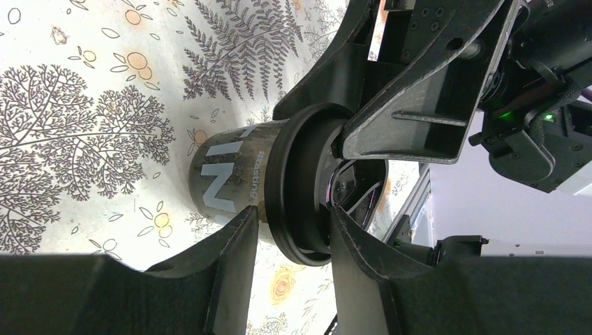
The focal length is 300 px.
What's the range from the camera to point 323,169? I need it in inches.
5.6
What depth would a depth sensor at the camera report for point 492,160? I need it in inches.
10.6
Ranking point 234,296 and point 408,118 by distance from the camera, which comes out farther?
point 408,118
How far is point 26,213 located from point 204,59? I need it in inches.
5.4
